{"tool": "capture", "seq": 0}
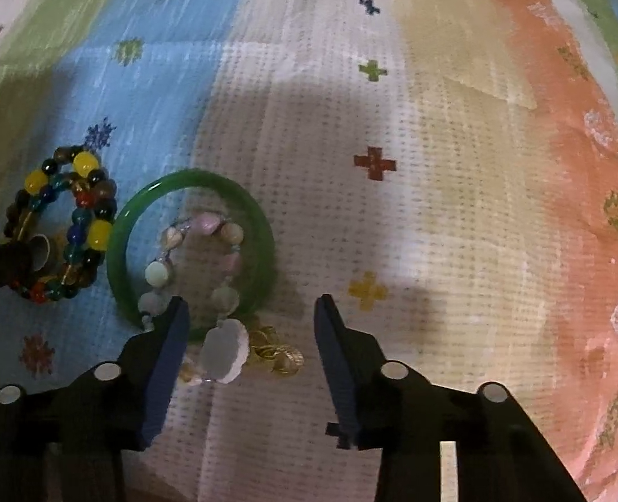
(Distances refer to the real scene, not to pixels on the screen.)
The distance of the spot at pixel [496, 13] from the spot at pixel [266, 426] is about 318 mm.
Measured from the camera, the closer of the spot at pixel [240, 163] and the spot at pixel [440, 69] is the spot at pixel [240, 163].
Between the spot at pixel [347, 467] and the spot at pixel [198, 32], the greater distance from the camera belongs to the spot at pixel [198, 32].
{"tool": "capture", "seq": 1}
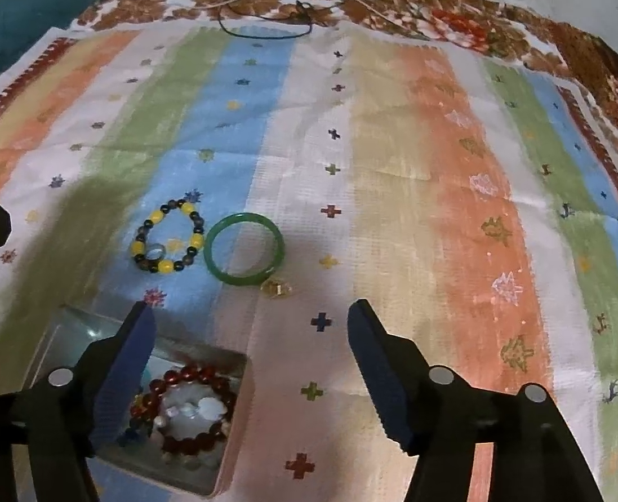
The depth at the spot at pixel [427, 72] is 519 mm.
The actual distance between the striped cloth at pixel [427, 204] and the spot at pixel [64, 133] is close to 484 mm.
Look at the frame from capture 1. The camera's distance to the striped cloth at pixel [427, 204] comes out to 351 mm.
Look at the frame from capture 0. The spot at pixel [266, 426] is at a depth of 125 mm.
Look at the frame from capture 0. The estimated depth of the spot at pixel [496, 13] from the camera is 201 mm.
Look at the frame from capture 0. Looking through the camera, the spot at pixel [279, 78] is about 162 mm away.
